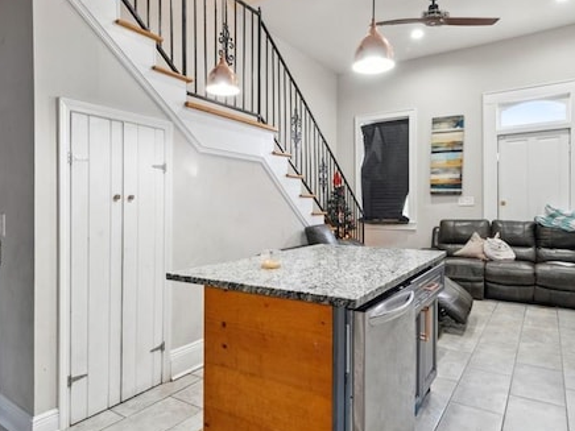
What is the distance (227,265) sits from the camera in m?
1.93

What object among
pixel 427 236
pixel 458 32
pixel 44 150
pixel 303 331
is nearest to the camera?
pixel 303 331

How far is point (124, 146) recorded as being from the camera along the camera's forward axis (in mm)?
2437

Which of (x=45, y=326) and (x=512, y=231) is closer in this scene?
(x=45, y=326)

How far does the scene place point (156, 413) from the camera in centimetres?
237

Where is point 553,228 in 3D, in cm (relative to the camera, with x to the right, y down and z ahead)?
(351, 17, 508)

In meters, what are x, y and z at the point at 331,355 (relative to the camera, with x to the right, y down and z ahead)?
(0.16, 0.49, 1.39)

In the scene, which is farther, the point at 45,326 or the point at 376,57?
the point at 376,57

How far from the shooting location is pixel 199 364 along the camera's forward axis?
3036 millimetres

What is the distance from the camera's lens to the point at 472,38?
18.0 feet

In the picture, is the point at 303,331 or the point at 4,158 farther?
the point at 4,158

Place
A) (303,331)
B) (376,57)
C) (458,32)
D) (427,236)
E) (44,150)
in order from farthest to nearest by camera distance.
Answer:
(427,236) > (458,32) > (376,57) > (44,150) > (303,331)

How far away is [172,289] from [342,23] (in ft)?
13.6

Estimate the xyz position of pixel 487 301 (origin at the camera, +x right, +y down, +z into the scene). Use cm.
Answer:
(252, 107, 491)

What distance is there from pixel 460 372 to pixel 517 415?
1.95ft

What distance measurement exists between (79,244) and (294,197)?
227 cm

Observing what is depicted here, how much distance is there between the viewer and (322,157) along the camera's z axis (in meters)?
6.48

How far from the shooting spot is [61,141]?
6.92 feet

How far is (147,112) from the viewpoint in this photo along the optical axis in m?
2.58

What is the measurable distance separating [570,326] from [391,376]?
132 inches

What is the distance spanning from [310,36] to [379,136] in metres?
2.11

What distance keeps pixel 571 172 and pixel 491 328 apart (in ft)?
9.24

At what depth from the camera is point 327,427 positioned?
1413 mm
